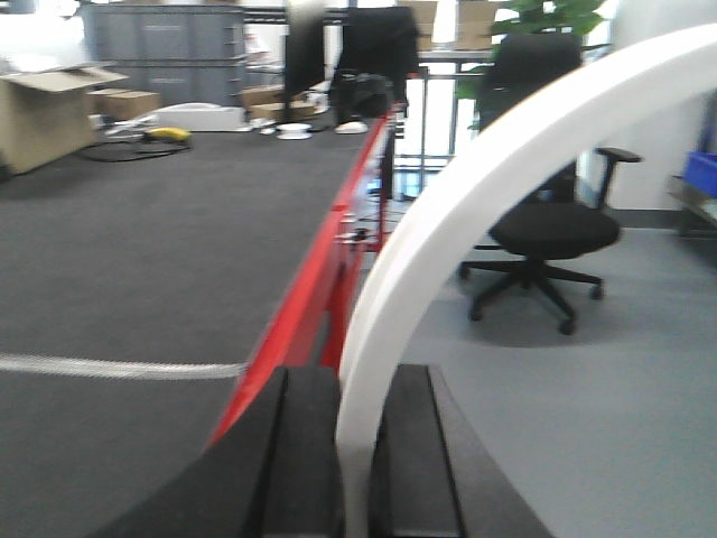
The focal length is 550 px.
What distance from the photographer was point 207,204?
1.18 metres

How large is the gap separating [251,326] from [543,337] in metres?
2.51

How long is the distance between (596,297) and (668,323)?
390mm

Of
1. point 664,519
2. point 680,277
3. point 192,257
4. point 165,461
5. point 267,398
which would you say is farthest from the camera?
point 680,277

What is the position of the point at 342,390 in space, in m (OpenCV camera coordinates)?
(-0.001, 0.026, 0.098)

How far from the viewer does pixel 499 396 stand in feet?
8.17

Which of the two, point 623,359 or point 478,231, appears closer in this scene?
point 478,231

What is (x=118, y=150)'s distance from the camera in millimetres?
1666

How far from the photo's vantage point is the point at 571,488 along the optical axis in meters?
2.02

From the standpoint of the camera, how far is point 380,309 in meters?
0.09

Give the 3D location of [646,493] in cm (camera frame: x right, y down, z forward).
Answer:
(108.9, 90.8, 200.2)

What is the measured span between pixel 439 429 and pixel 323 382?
0.02 metres

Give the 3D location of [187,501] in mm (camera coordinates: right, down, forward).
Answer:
(-20, 33, 71)

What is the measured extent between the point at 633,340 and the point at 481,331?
78.2 centimetres

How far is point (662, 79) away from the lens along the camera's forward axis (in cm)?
7.6

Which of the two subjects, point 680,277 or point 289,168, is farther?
point 680,277

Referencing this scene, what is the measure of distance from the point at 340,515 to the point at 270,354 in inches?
24.00

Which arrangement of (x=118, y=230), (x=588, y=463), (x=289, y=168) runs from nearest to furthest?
(x=118, y=230), (x=289, y=168), (x=588, y=463)

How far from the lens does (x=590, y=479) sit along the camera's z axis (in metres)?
2.06

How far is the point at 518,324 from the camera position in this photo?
302.7 cm

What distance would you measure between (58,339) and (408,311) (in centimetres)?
72.5

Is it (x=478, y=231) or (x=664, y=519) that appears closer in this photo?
(x=478, y=231)

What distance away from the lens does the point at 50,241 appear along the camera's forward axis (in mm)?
990
